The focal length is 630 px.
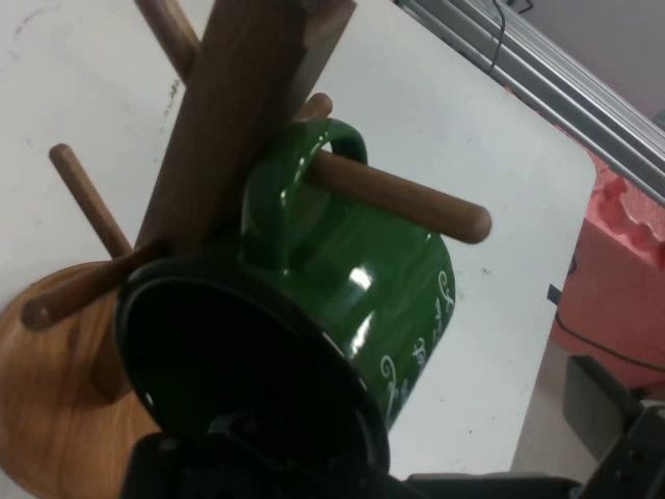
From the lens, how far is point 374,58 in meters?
0.633

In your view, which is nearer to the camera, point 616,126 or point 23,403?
point 23,403

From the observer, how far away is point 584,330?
1.288m

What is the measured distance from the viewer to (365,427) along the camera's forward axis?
0.156 m

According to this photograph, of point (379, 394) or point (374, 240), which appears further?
point (374, 240)

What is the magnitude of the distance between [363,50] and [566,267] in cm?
29.3

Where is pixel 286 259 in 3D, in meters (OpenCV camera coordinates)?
(-0.012, 0.003, 0.164)

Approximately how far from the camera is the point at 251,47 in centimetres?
13.9

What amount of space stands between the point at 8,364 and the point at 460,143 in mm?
445

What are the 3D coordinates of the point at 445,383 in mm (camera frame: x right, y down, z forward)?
(88, 106, 496)

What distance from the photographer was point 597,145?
91.0 centimetres

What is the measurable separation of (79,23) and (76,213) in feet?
0.565

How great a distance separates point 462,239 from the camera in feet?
0.492

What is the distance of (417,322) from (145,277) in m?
0.077

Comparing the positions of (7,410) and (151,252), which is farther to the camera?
(7,410)

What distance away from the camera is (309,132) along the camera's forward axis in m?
0.163

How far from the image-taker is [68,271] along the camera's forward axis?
39.2cm

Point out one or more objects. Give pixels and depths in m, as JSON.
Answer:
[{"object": "green mug", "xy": [364, 274], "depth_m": 0.172}]
